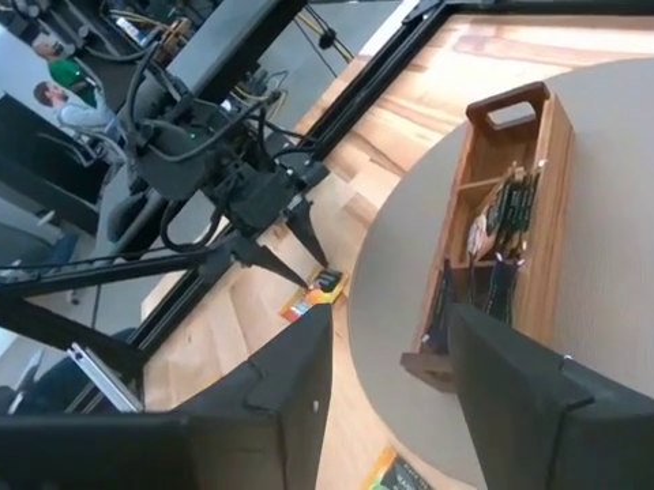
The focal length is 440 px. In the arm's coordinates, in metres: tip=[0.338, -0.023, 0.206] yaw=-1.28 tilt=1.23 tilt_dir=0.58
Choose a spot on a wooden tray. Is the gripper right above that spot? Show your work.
Wooden tray: pixel (491, 155)
Spot straight below the gripper: below the image
Error right in the image: about -0.001 m
Error up in the image: about 0.279 m
Image right, in the arm's axes = (cos(yaw), sin(yaw)) = (cos(-1.28), sin(-1.28)) = (0.287, -0.958)
Image up, in the arm's axes = (-sin(yaw), cos(yaw)) = (0.958, 0.287)
Move = error right * image right + error up * image up = -0.001 * (0.287, -0.958) + 0.279 * (0.958, 0.287) = (0.267, 0.081) m
Goal = tip + move = (0.338, -0.023) + (0.267, 0.081) = (0.605, 0.058) m
Length of the move = sqrt(0.267^2 + 0.081^2) = 0.279 m
Lined up (within 0.02 m)? 0.279 >= 0.02, so no
